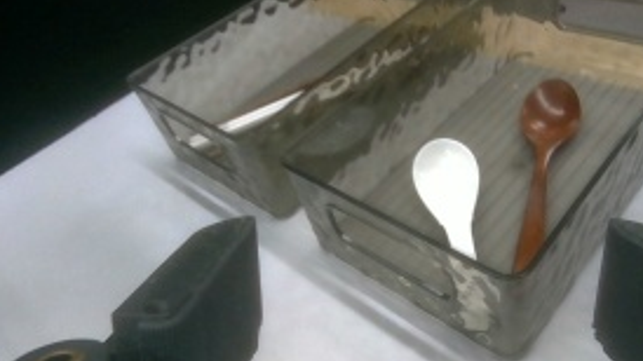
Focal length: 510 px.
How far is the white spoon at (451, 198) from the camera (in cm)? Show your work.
Physical span ≈ 3.5 cm
Opposite edges: (421, 198), (477, 198)
Span in pixels = 477 - 421 = 56 px
Distance = focal length * physical span / span in pixels = 510 * 3.5 / 56 = 31.9 cm
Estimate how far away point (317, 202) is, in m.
0.282
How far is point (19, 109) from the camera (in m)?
0.482
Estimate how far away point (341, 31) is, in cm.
53.4
